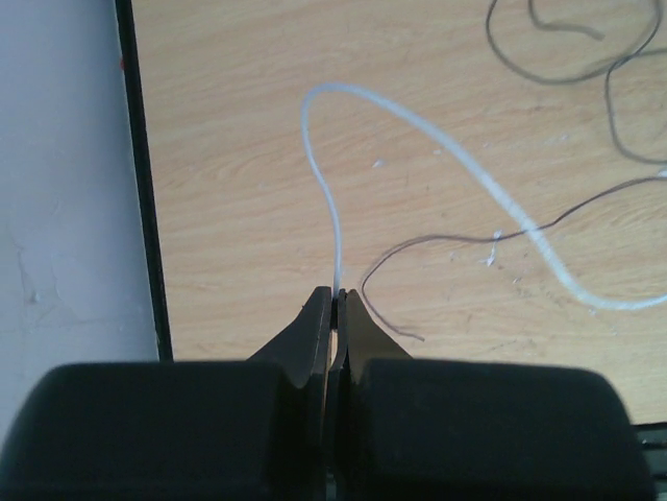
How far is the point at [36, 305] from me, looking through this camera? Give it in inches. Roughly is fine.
16 in
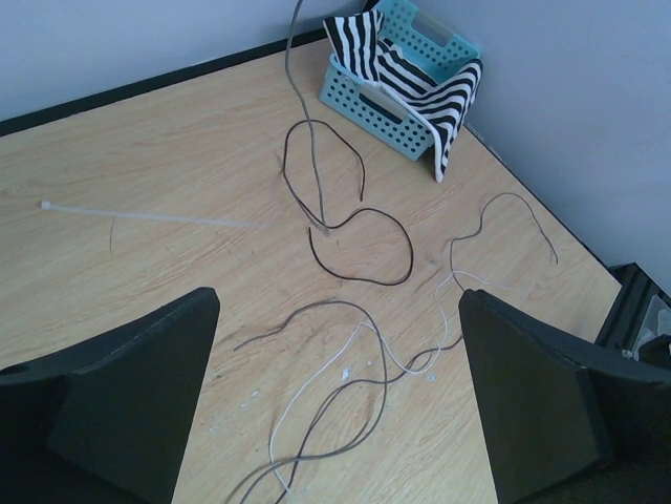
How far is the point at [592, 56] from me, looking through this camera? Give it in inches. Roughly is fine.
26 in
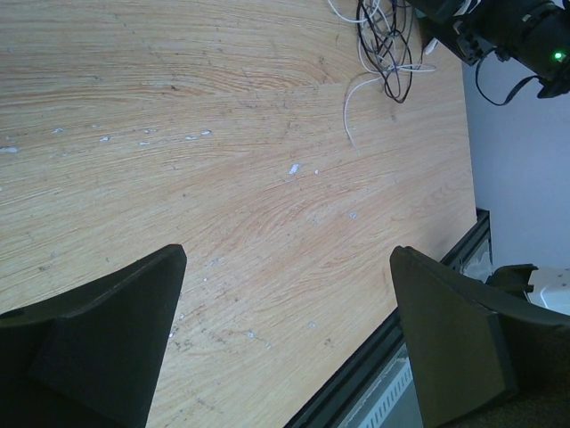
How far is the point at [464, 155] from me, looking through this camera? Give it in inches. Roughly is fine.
27 in
